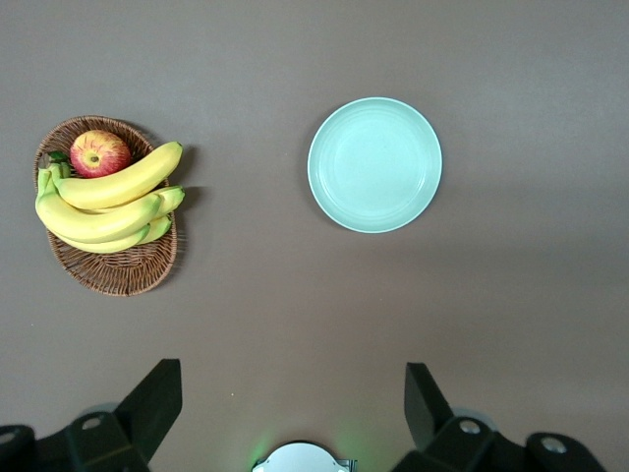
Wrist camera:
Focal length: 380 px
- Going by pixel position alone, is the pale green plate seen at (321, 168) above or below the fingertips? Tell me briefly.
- The pale green plate seen at (321, 168) appears above the fingertips in the photo.
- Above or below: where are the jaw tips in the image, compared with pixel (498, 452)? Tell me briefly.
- In the image, the jaw tips are above pixel (498, 452).
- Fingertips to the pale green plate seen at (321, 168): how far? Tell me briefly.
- approx 45 cm
